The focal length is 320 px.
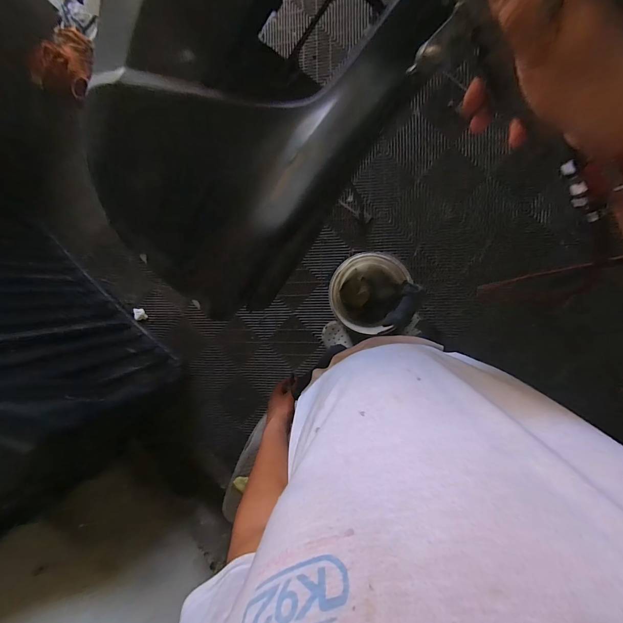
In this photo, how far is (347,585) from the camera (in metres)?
0.19

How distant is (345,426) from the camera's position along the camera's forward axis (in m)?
0.33

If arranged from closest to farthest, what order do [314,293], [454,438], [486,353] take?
1. [454,438]
2. [486,353]
3. [314,293]

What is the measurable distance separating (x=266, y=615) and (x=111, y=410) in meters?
1.53

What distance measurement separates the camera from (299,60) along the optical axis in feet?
1.48

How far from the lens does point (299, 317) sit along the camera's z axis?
1512 millimetres

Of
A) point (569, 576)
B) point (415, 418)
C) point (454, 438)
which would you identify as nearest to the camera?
point (569, 576)

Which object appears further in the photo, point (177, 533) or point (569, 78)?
point (177, 533)

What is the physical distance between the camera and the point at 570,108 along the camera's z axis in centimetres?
21.5

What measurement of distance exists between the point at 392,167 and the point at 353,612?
142.4 centimetres

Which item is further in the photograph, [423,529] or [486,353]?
[486,353]

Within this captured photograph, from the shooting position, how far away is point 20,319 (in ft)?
3.88

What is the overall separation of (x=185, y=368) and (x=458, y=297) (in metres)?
1.37

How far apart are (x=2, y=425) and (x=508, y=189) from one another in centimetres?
199.4

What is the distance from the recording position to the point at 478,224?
1287 mm

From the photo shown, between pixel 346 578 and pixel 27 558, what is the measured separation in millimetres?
1580

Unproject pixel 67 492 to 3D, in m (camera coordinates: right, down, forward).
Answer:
(-0.984, 0.732, 1.276)

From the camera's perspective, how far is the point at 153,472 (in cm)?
158.4

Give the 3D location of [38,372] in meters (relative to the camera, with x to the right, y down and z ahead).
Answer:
(-1.030, 0.228, 1.189)

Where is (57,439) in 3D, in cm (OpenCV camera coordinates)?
(-99.9, 50.1, 124.0)

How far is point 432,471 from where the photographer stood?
0.806 ft

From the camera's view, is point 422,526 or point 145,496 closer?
point 422,526

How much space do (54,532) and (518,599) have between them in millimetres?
1686
